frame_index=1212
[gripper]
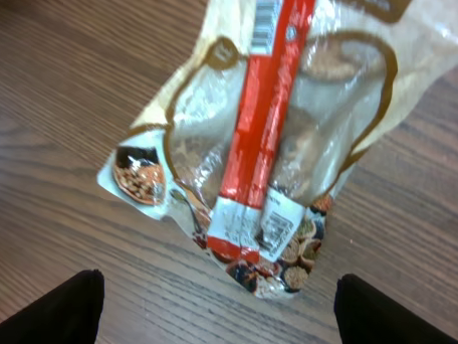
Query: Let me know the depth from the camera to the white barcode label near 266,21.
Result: 179 millimeters.
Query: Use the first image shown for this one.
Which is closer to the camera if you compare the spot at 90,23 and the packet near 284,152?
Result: The packet near 284,152.
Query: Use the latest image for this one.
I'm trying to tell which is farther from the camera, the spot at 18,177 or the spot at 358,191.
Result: The spot at 18,177.
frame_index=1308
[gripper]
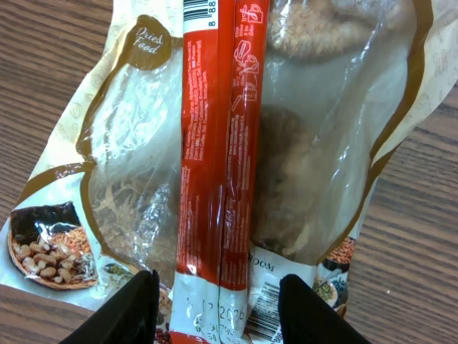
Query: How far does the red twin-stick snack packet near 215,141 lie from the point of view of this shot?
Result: 106 millimeters.
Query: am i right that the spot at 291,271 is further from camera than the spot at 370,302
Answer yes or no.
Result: No.
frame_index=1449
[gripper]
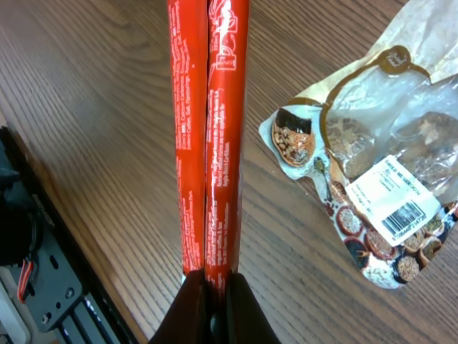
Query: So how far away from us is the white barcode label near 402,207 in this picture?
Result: 208 millimeters.
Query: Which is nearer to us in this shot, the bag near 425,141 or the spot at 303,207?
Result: The bag near 425,141.
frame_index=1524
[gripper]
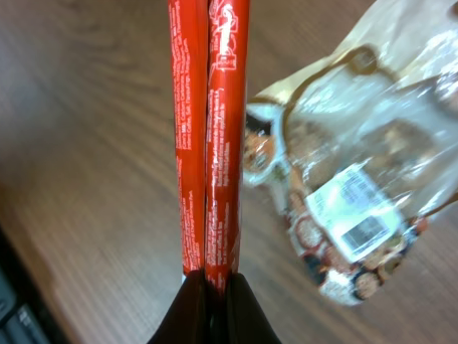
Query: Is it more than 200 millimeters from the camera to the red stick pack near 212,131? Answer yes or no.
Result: No.
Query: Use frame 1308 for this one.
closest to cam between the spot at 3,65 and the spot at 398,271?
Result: The spot at 398,271.
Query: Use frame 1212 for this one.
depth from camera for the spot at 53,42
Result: 256 millimeters.
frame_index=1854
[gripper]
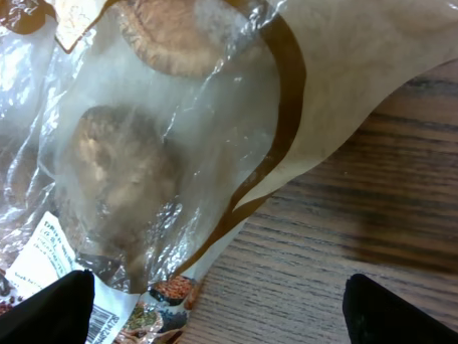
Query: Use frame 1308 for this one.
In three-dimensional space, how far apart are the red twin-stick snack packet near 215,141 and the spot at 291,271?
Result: 52 millimeters.
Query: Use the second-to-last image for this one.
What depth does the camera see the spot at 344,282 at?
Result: 201 millimeters.
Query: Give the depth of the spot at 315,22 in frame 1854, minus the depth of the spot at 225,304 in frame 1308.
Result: -22 millimeters.
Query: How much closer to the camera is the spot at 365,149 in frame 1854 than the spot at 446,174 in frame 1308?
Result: 29 millimeters.
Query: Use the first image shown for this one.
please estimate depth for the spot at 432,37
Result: 170 millimeters.
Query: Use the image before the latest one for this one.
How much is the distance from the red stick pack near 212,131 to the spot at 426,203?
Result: 169 millimeters.
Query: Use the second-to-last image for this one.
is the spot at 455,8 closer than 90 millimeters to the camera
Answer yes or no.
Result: No.
